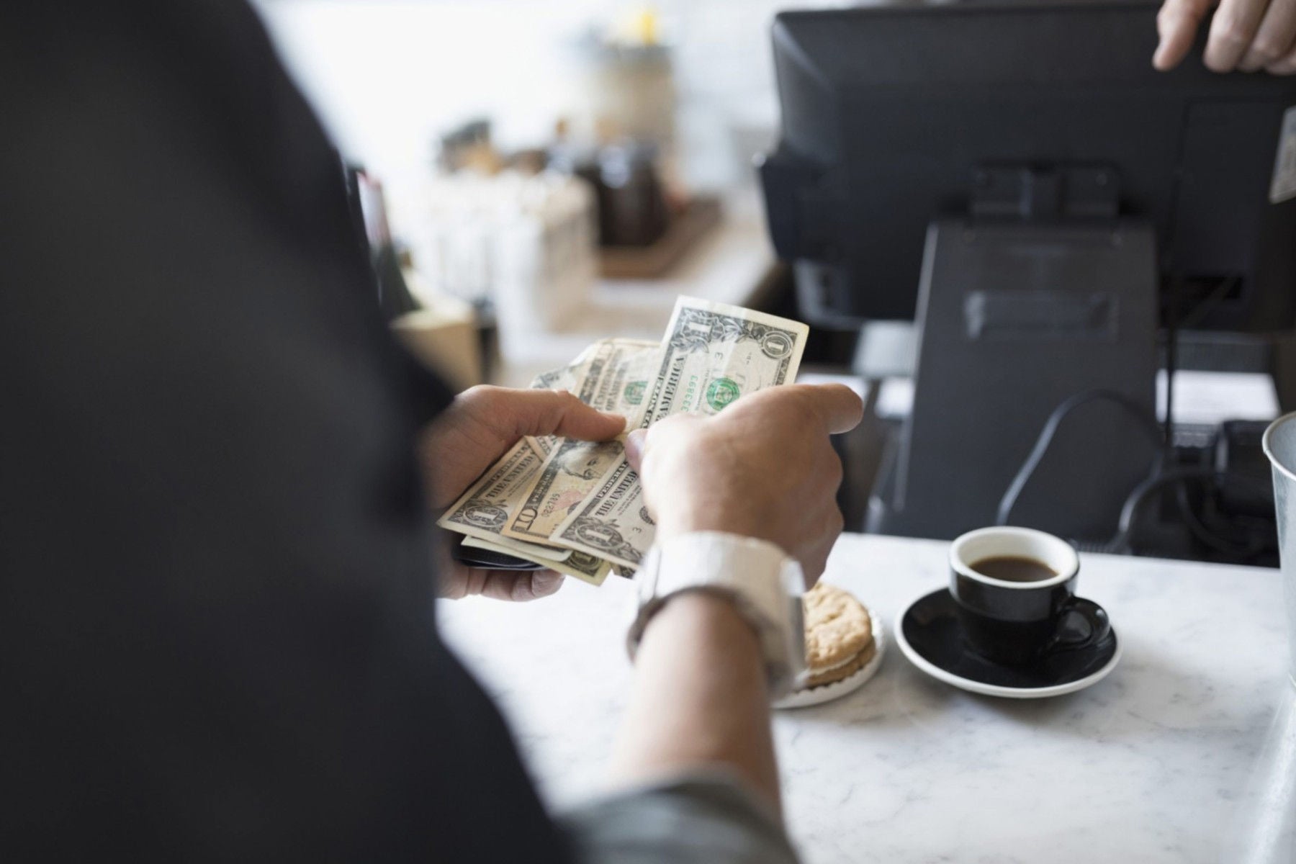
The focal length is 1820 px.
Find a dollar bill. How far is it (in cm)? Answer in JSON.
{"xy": [683, 385], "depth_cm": 94.0}
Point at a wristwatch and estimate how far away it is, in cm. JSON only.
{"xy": [738, 585], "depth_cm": 71.7}
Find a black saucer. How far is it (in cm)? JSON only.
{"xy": [984, 674], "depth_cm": 93.3}
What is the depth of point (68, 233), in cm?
57.9
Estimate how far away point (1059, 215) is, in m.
1.233
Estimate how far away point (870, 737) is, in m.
0.907
